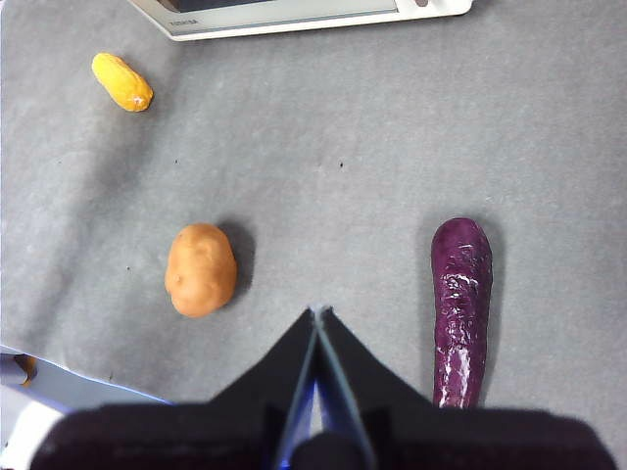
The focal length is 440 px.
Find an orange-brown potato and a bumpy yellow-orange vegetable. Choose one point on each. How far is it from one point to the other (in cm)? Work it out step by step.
Orange-brown potato: at (201, 270), depth ≈ 39.9 cm
Bumpy yellow-orange vegetable: at (122, 81), depth ≈ 55.0 cm
Gap across the image ≈ 26.1 cm
Depth gap = 55.0 − 39.9 = 15.1 cm
Total distance = √(gap across the image² + depth gap²) = √(26.1² + 15.1²) = 30.2 cm
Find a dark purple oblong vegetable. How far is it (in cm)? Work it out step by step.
Position in the image: (460, 309)
Edge pixels: (435, 312), (488, 312)
Apparent size = 488 − 435 = 53 px
Physical size ≈ 3.7 cm
Distance = focal length × physical size / apparent size = 440 × 3.7 / 53 = 30.7 cm
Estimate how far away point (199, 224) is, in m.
0.432
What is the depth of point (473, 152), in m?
0.379
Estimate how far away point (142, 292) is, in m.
0.491
